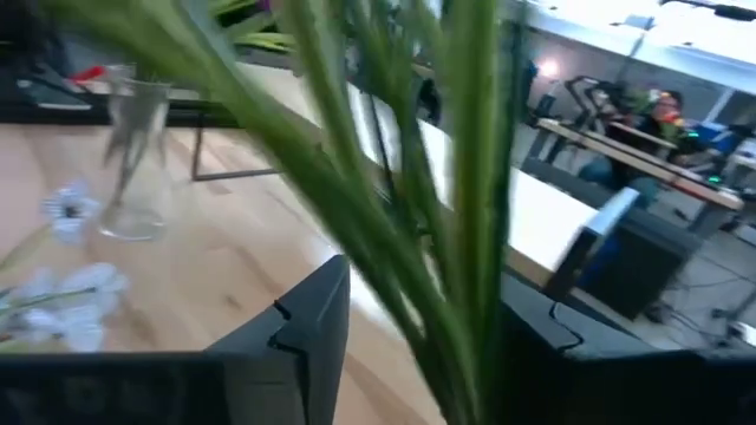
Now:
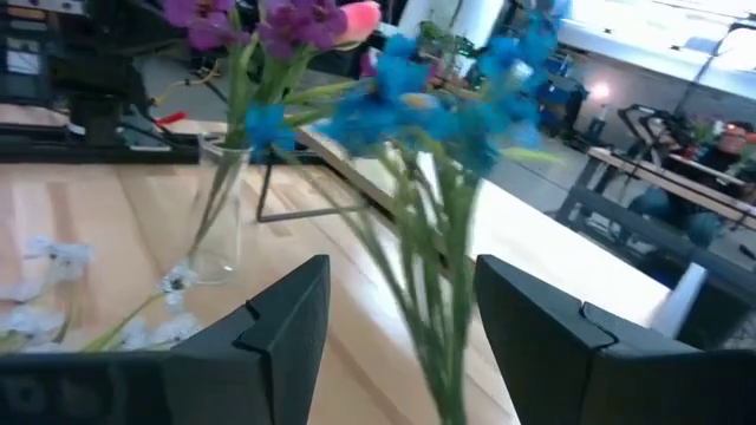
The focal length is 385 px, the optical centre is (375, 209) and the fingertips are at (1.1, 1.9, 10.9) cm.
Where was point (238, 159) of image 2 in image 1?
[154, 95]
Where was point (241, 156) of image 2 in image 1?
[159, 91]
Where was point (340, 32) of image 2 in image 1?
out of view
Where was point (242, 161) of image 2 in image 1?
[161, 97]
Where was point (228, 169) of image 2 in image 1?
[144, 108]
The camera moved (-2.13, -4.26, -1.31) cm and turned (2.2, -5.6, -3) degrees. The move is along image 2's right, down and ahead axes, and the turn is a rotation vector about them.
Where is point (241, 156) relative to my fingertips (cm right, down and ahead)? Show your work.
In image 1: (159, 91)
Lens distortion: small
Without the rotation = (159, 91) rotated by (-2.2, 5.6, 3) degrees = (214, 103)
Shift in y = 103 - 156 = -53 px
Pixels from centre = 103 - 209 = -106 px
Depth = (focal length × move down - pixels from centre × move ahead) / shift = (385 × (-4.26) - (-106) × (-1.31)) / (-53) = (-1640.1 - 138.86) / (-53) = -1778.96 / (-53) = 33.6 cm
Right of the camera = (x - centre x) × depth / focal length = (241 - 375) × 33.6 / 385 = -11.7 cm
Down from the camera = (y - centre y) × depth / focal length = (156 - 209) × 33.6 / 385 = -4.6 cm
Offset = (right, down, depth) - fingertips = (-11.7, -4.6, 33.6) - (1.1, 1.9, 10.9) = (-12.8, -6.5, 22.7) cm
Would closing now pinch that exact spot? no
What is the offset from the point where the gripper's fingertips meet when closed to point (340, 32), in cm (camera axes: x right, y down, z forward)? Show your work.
In image 1: out of view, so can't triangulate
Estimated depth ≈ 26.6 cm
Right of the camera = (x - centre x) × depth / focal length = (340 - 375) × 26.6 / 385 = -2.4 cm
Down from the camera = (y - centre y) × depth / focal length = (32 - 209) × 26.6 / 385 = -12.2 cm
Offset = (right, down, depth) - fingertips = (-2.4, -12.2, 26.6) - (1.1, 1.9, 10.9) = (-3.5, -14.1, 15.7) cm
Would closing now pinch that exact spot? no
